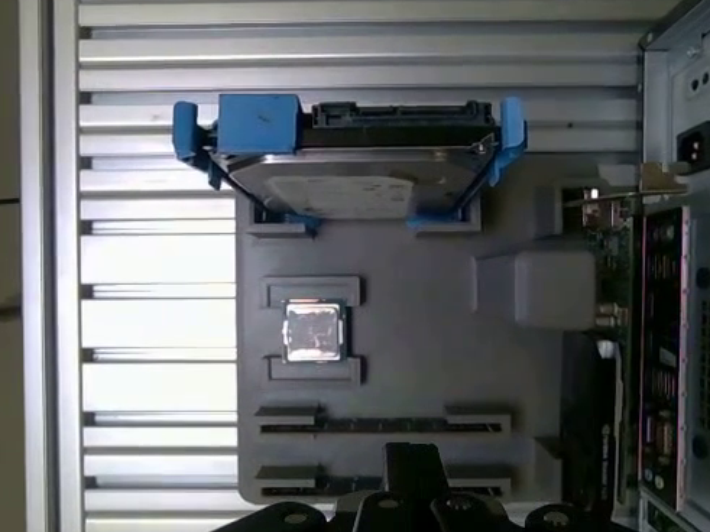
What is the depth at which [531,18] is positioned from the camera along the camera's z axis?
34.7 centimetres

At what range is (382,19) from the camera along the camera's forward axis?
13.83 inches

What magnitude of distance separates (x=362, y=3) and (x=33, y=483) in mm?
359

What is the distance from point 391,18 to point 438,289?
0.551 feet

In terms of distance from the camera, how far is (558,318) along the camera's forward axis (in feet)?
0.658

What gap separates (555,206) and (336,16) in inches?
6.94

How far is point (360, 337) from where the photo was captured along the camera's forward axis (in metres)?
0.340

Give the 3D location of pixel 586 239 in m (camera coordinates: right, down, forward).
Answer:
(0.130, -0.015, 0.318)

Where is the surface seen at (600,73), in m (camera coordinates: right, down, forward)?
(0.149, -0.117, 0.344)

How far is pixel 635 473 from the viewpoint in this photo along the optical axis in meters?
0.323

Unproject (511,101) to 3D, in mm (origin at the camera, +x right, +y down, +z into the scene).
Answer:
(50, -52, 182)

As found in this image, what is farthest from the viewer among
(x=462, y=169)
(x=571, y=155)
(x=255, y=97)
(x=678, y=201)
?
(x=571, y=155)

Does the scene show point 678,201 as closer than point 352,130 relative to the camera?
No

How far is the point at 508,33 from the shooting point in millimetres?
348

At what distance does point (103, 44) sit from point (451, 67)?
0.215 metres

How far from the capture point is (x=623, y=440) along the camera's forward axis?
260 mm

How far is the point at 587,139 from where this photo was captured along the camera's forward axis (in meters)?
0.344

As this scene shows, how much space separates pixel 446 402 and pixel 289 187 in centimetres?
17.3

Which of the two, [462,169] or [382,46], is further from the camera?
[382,46]

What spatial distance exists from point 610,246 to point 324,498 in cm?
21.0

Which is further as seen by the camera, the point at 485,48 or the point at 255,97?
the point at 485,48

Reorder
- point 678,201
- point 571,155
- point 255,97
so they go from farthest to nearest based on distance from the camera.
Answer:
point 571,155
point 678,201
point 255,97

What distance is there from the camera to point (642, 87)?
33.5 centimetres
